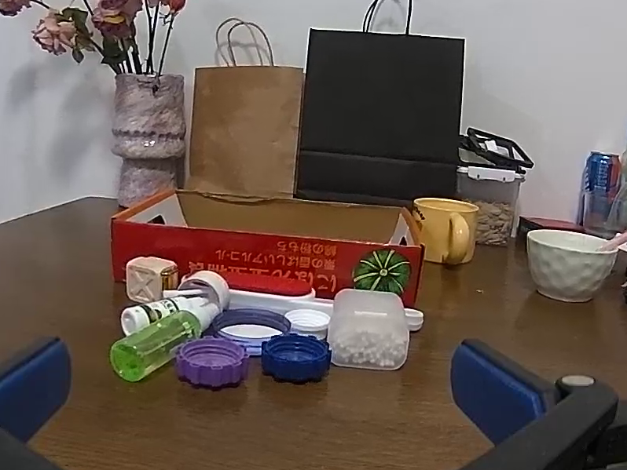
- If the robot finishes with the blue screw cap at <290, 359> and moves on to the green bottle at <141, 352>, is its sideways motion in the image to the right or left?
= left
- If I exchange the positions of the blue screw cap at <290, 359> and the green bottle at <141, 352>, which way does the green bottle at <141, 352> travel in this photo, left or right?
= right
